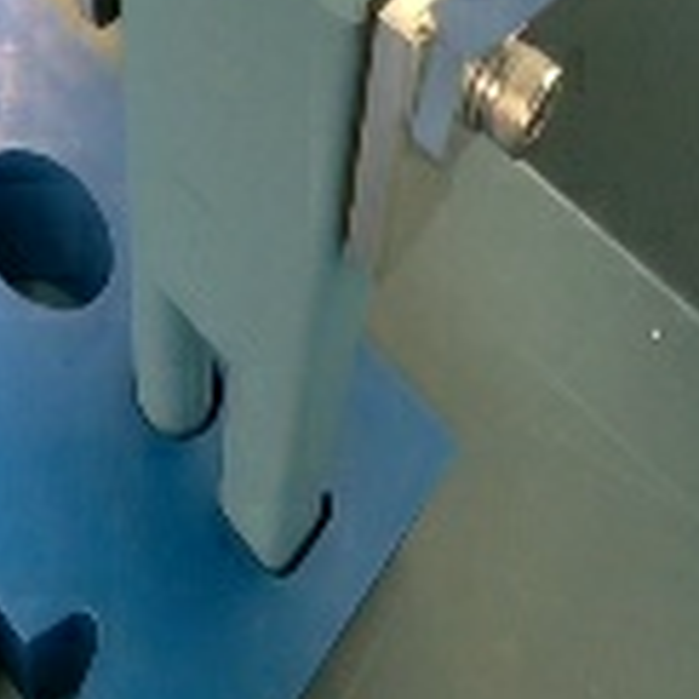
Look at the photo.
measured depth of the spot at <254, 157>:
13.3 cm
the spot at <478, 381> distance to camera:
31.5 cm
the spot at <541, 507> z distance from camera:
30.2 cm
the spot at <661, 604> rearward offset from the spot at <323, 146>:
17.9 cm
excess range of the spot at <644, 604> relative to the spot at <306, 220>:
16.7 cm
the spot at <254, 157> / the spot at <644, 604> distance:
21.2 cm
